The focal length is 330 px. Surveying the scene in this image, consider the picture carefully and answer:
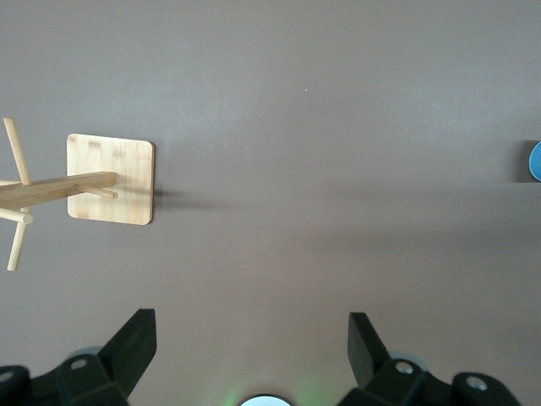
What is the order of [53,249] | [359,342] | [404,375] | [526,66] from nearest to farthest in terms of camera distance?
1. [404,375]
2. [359,342]
3. [526,66]
4. [53,249]

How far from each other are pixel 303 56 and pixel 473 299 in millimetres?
583

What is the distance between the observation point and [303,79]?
59.0 centimetres

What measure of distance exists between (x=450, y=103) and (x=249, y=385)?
0.692 metres

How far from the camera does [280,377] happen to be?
2.282 ft

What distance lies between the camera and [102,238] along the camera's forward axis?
647mm

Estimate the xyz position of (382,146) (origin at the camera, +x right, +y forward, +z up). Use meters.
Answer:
(0.204, 0.610, 0.112)

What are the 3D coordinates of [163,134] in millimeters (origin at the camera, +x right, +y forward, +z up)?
(-204, 610, 135)

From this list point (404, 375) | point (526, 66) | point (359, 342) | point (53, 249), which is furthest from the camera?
point (53, 249)

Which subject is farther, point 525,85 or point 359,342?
point 525,85

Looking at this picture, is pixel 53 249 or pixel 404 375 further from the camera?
pixel 53 249

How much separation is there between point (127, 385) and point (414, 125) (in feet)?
2.016

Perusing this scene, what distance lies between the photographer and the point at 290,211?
0.633 meters

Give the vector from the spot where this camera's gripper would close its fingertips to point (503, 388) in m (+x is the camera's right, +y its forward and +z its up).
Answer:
(0.078, -0.069, 0.009)

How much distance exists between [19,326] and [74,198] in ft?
1.029

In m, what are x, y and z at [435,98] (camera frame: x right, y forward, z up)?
(0.297, 0.594, 0.197)

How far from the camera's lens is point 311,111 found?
0.600 meters

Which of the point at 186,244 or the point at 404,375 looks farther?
the point at 186,244

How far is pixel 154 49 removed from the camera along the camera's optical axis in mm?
584

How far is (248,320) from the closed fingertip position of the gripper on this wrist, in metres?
0.540

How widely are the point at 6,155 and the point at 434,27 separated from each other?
2.710 feet

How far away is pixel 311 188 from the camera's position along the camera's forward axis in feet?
2.050

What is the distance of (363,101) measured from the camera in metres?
0.596

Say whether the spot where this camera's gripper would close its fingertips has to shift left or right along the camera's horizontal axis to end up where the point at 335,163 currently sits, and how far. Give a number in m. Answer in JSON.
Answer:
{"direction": "right", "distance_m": 0.127}

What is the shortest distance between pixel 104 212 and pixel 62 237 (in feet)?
0.357

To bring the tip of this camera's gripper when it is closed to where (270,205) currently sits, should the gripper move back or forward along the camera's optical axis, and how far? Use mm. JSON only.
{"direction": "forward", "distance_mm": 467}

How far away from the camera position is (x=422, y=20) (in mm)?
571
